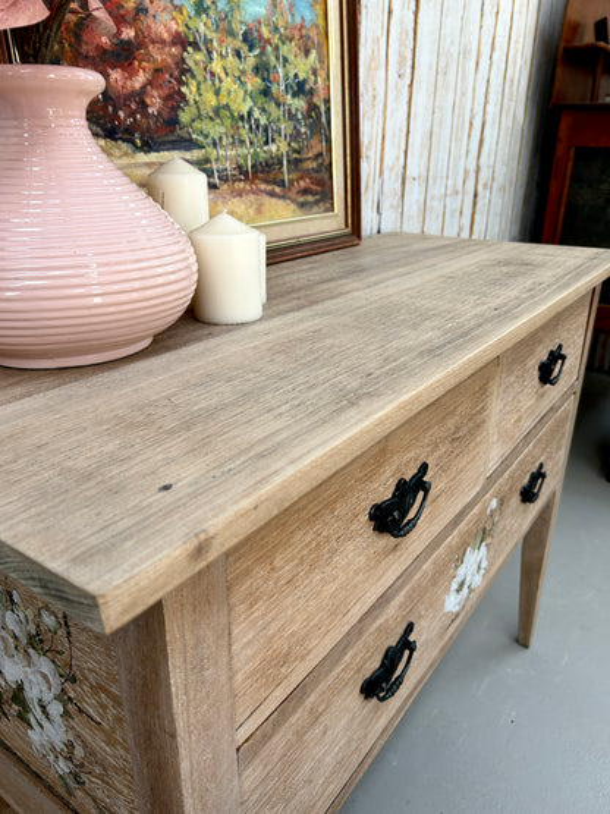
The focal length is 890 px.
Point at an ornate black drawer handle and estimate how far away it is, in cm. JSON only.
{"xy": [401, 505], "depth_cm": 81.3}
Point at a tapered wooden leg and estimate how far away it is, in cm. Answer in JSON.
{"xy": [534, 568], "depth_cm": 153.3}
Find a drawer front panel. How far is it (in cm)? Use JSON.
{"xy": [346, 546], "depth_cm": 76.3}
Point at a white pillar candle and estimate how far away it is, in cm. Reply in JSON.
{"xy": [228, 272], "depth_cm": 88.3}
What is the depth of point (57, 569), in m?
0.533
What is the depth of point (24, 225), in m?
0.716
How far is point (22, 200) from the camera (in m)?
0.720
